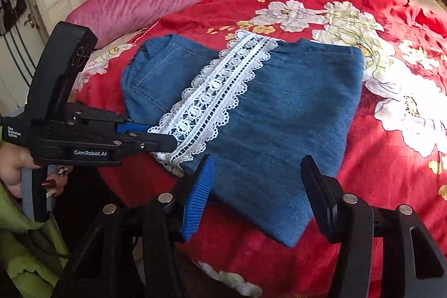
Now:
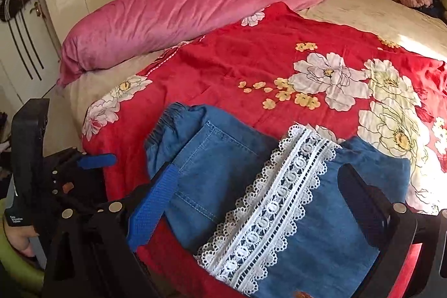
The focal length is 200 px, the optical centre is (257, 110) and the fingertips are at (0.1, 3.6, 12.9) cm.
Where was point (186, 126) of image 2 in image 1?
[155, 47]
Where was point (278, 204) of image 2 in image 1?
[221, 82]
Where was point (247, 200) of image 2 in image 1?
[194, 82]
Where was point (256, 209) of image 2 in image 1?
[200, 86]
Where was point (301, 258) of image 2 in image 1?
[243, 130]
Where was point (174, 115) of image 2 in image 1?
[146, 42]
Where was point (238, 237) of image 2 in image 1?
[180, 110]
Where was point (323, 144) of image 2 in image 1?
[266, 40]
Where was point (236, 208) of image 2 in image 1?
[184, 90]
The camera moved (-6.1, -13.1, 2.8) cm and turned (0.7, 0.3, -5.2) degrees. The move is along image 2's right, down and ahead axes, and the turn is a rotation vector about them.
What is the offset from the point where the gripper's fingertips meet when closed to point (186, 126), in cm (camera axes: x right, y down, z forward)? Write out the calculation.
Match in image 1: (155, 47)
Lens distortion: too large to triangulate
Estimated depth ≈ 24.7 cm
Right of the camera ≈ -9.2 cm
Down from the camera ≈ 2.1 cm
From the fingertips = (right, down, depth) − fingertips = (-9.2, 2.1, 24.7) − (0.1, 3.6, 12.9) = (-9.3, -1.5, 11.8) cm
Would closing now pinch that exact spot? no
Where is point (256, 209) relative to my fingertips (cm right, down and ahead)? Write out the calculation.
Match in image 1: (200, 86)
Lens distortion: too large to triangulate
Estimated depth ≈ 18.8 cm
Right of the camera ≈ -0.1 cm
Down from the camera ≈ 10.2 cm
From the fingertips = (right, down, depth) − fingertips = (-0.1, 10.2, 18.8) − (0.1, 3.6, 12.9) = (-0.2, 6.6, 5.9) cm
Would closing now pinch that exact spot? no
